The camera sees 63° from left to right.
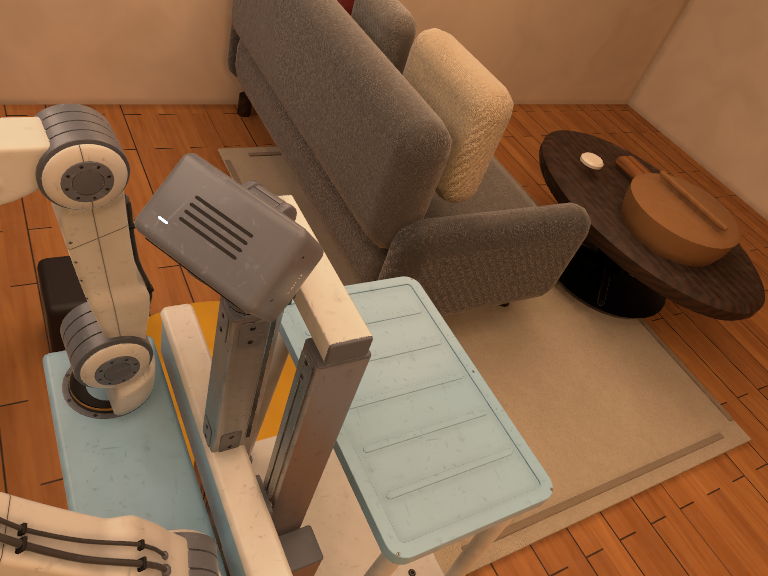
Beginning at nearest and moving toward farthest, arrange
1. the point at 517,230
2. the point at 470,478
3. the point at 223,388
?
the point at 223,388 → the point at 470,478 → the point at 517,230

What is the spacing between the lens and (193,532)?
0.712 metres

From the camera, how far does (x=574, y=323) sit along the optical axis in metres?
3.094

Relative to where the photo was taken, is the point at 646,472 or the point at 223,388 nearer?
the point at 223,388

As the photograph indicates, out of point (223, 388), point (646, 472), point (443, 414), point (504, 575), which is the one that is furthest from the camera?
point (646, 472)

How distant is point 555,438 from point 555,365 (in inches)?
16.06

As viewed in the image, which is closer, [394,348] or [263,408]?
[394,348]

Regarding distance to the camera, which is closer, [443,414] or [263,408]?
[443,414]

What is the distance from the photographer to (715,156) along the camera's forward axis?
480.6cm

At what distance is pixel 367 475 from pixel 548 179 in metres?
2.485

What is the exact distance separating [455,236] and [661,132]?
3.756 metres

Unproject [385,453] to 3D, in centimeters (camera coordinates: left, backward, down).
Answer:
(-0.2, -95.4, 25.4)

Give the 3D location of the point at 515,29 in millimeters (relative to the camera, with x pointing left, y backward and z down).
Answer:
(-896, -4230, -1761)

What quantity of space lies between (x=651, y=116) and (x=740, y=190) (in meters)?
0.995

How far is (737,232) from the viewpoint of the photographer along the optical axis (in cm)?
280.0

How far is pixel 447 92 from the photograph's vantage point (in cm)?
215.2

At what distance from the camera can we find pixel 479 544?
1116 mm

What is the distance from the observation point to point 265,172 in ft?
10.732

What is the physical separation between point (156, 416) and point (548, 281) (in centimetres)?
208.2

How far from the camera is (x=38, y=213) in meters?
2.651

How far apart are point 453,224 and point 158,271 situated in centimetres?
126.2

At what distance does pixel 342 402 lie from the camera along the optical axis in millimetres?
711

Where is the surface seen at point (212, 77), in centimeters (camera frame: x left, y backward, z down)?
(96.4, -349.2, -118.3)
